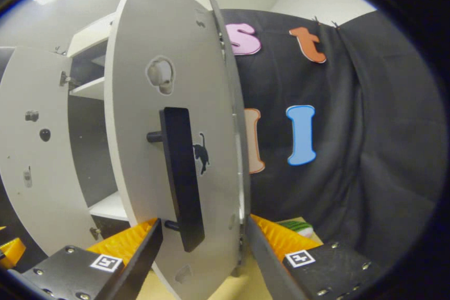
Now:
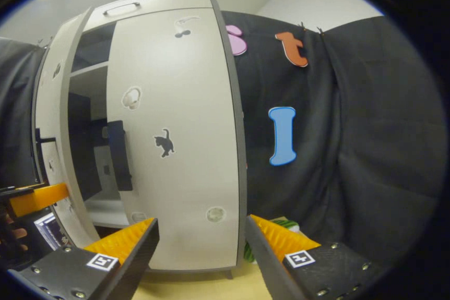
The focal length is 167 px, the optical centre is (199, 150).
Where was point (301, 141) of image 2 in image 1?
[321, 140]
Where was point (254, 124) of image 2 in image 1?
[271, 124]
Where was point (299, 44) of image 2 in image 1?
[315, 39]
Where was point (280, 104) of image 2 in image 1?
[298, 102]
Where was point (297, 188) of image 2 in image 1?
[315, 189]
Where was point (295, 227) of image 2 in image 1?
[307, 229]
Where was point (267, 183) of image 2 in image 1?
[284, 184]
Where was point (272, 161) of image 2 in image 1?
[290, 161]
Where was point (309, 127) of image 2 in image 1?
[329, 125]
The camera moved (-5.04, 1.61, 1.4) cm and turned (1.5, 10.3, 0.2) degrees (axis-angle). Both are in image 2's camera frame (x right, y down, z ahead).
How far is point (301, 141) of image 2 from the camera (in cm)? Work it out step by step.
In image 1: (321, 140)
Lens distortion: too large to triangulate
Depth: about 69.1 cm
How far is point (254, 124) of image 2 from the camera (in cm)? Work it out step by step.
In image 1: (271, 124)
Lens distortion: too large to triangulate
Depth: about 67.9 cm
